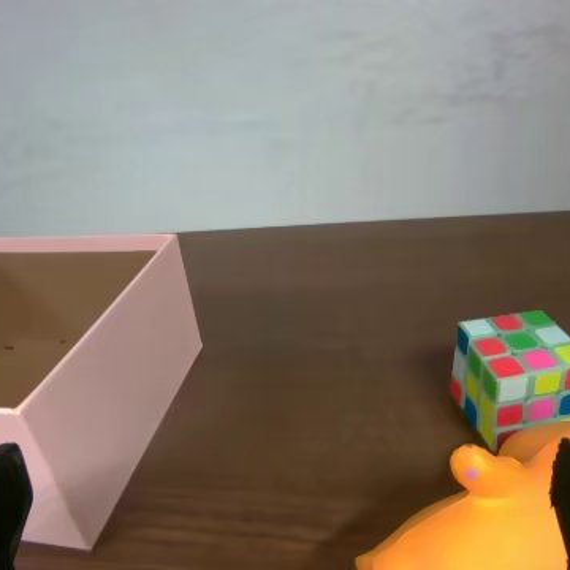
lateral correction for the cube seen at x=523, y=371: Right.
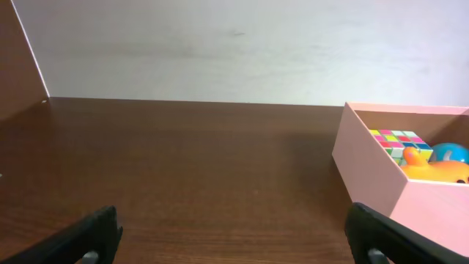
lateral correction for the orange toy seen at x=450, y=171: Right.
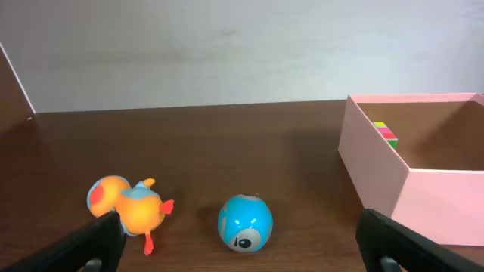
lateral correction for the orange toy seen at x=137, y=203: Left.
